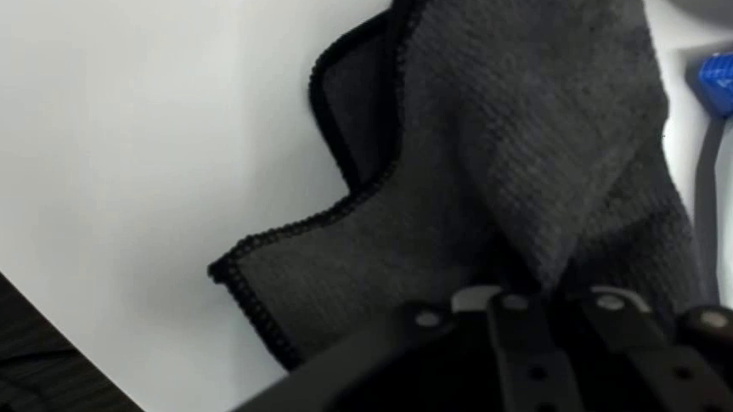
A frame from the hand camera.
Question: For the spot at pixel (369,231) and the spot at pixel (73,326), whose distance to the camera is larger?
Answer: spot at pixel (73,326)

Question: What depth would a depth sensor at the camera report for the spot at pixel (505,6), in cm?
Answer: 14

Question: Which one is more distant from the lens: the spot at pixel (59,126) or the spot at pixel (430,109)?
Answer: spot at pixel (59,126)

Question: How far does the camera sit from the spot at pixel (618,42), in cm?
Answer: 14

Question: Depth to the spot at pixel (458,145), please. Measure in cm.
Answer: 14

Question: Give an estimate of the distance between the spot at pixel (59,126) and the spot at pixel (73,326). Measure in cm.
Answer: 8

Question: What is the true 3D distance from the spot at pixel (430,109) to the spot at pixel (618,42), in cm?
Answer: 4

